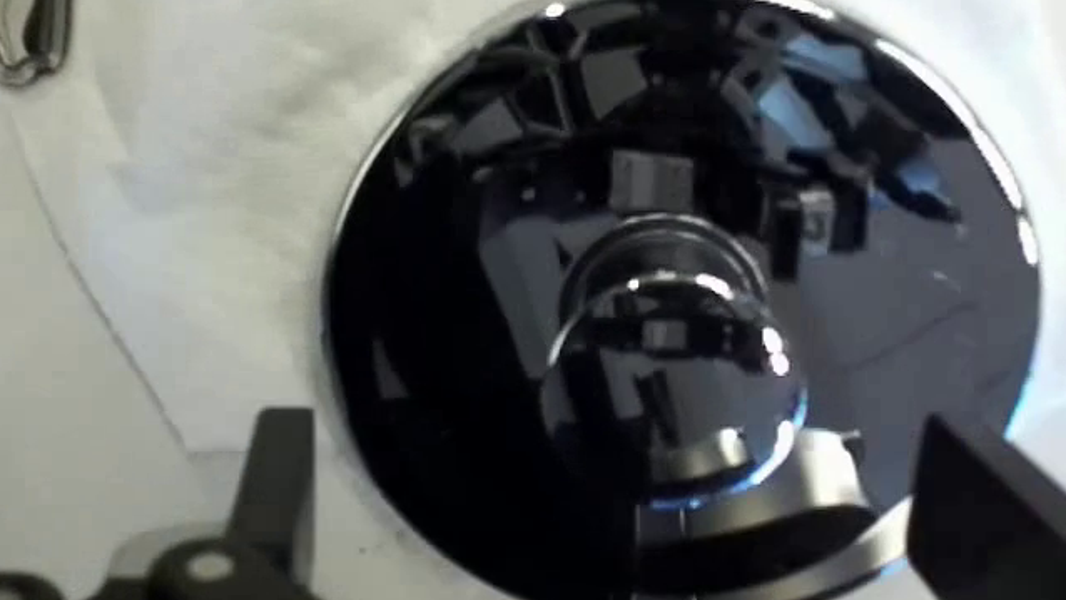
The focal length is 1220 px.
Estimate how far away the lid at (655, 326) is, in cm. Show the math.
Physical span: about 12.9 cm
Edges: (456, 563), (893, 46)
Span in pixels = sqrt((893 - 456)^2 + (563 - 46)^2) = 677 px
Depth = focal length * physical span / span in pixels = 1220 * 12.9 / 677 = 23.2 cm
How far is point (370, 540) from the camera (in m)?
0.272
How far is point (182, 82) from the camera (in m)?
0.239
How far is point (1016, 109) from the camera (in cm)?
21.2
